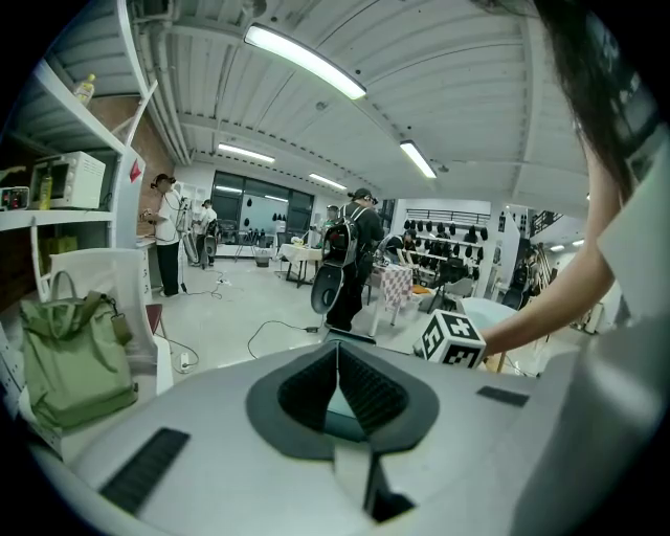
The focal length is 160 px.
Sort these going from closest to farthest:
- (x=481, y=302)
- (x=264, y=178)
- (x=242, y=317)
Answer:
(x=481, y=302), (x=242, y=317), (x=264, y=178)

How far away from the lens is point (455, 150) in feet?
6.194

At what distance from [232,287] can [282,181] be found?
3.706m

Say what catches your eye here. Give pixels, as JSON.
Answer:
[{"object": "green bag", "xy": [73, 356]}]

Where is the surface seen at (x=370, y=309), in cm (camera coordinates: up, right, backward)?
(-67.5, 53.2, -238.7)

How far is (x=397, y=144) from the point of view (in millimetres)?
2045

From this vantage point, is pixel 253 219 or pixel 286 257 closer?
pixel 286 257

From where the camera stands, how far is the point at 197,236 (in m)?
2.801

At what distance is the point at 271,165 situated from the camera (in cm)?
387.6

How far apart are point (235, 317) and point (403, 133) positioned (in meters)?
3.473

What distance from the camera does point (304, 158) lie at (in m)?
3.042

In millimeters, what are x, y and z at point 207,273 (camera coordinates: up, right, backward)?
(-147, -2495, -2583)

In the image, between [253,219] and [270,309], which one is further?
[253,219]

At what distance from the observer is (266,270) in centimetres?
358.5

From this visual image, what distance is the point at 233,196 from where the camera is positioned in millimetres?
3887

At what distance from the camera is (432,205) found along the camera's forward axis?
6044mm

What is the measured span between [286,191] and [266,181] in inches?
27.95

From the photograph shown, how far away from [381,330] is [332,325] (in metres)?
0.633
